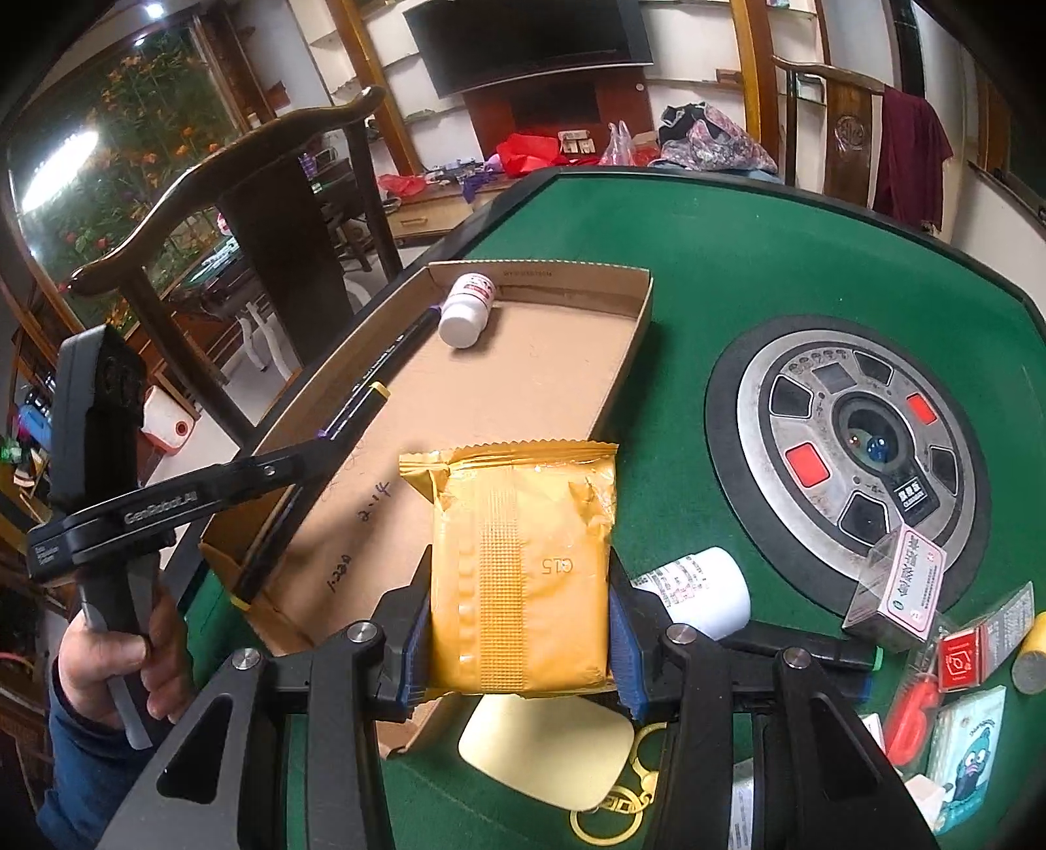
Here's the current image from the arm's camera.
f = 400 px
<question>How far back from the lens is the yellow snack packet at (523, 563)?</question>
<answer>It's 95 millimeters away.</answer>
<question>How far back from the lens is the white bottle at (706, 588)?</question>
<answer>It's 120 millimeters away.</answer>
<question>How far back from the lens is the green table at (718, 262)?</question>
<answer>It's 303 millimeters away.</answer>
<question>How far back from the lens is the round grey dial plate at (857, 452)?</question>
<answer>It's 173 millimeters away.</answer>
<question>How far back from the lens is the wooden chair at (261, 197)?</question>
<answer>It's 298 millimeters away.</answer>
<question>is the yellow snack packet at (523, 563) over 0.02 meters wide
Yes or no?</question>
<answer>yes</answer>
